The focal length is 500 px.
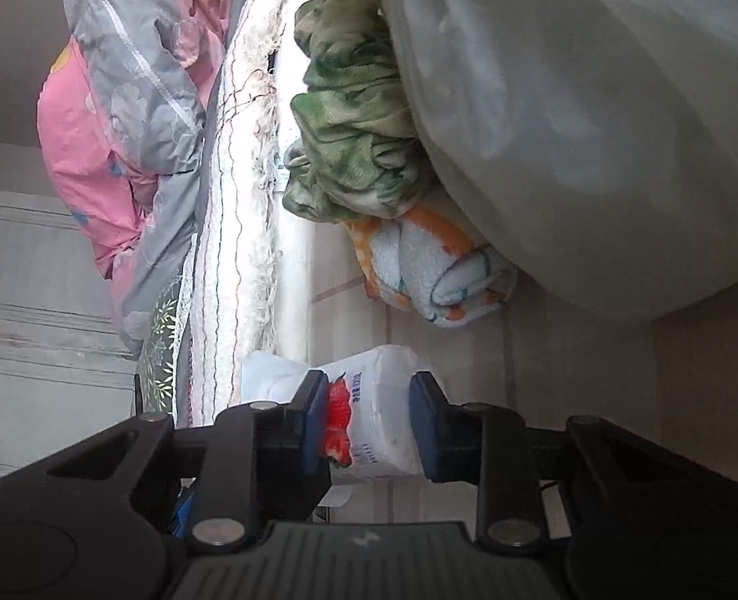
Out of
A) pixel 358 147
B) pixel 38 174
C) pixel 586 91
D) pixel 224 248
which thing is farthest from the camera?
pixel 38 174

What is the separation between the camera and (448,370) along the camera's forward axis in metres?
0.190

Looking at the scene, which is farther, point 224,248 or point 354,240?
point 224,248

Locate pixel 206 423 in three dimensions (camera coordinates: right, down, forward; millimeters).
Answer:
(-99, 76, 291)

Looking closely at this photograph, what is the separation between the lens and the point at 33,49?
6.945ft

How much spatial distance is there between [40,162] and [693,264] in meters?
3.889

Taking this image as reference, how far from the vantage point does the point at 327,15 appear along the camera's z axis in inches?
5.18

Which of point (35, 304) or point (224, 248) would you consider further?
point (35, 304)

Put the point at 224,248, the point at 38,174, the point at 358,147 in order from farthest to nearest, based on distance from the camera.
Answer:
1. the point at 38,174
2. the point at 224,248
3. the point at 358,147

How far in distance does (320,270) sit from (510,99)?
0.241m

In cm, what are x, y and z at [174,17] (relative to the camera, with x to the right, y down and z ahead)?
(-35.9, -51.4, 76.8)

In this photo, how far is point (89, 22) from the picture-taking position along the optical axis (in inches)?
27.34

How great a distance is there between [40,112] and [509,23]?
1233 mm

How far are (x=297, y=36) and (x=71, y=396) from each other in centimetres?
269.4

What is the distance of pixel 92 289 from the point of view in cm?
246.0

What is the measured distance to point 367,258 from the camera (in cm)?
18.4

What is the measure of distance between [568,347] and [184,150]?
0.841 metres

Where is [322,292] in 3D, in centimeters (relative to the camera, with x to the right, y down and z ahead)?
(-2.7, -0.4, 29.8)

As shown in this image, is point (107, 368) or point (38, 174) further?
point (38, 174)

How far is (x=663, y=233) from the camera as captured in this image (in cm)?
7.0

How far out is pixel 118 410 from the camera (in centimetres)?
238.7

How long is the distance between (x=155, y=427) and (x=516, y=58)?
87mm

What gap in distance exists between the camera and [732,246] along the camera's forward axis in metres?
0.066
